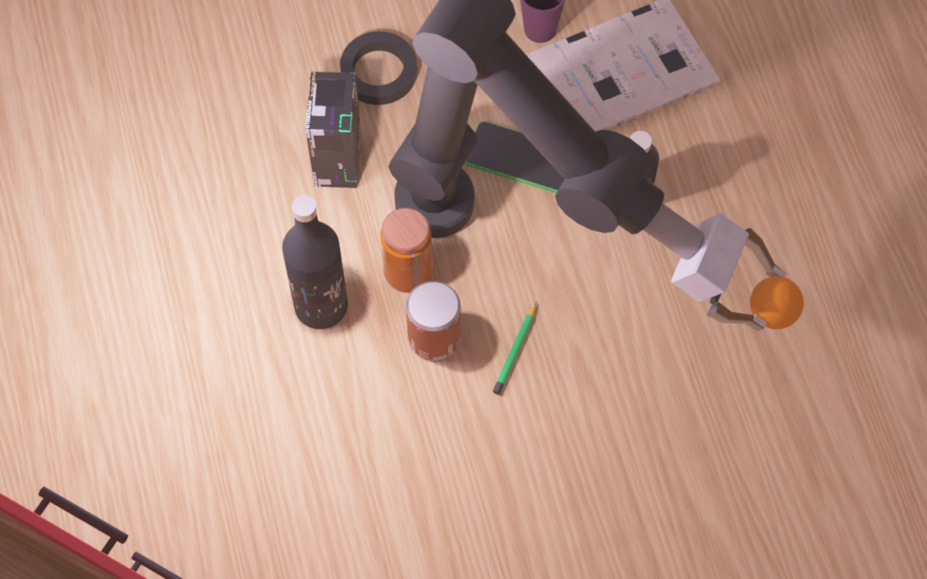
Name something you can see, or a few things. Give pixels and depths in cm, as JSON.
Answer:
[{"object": "jar", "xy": [406, 249], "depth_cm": 236.8}, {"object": "phone", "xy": [512, 157], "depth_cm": 257.0}]

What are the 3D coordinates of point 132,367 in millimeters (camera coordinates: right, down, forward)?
(-460, 108, 2438)

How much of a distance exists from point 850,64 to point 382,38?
0.706m

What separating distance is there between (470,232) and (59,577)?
93.6cm

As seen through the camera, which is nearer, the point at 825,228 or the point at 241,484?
the point at 241,484

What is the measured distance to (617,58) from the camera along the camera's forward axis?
2.638 m

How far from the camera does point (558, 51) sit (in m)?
2.644

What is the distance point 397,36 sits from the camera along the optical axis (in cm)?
264.0

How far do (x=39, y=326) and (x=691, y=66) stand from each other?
3.370ft

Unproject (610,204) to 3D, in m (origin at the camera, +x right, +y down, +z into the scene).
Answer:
(0.179, -0.104, 2.140)

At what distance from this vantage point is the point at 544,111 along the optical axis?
6.926 feet

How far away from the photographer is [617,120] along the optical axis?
2.593 m

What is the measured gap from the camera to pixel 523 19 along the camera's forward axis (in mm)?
2634

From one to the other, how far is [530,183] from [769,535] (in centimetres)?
61.2

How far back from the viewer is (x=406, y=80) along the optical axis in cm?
260.7

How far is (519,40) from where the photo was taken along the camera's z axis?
2665 mm

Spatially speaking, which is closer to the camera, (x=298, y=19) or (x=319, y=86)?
(x=319, y=86)

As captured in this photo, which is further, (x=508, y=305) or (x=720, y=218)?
(x=508, y=305)
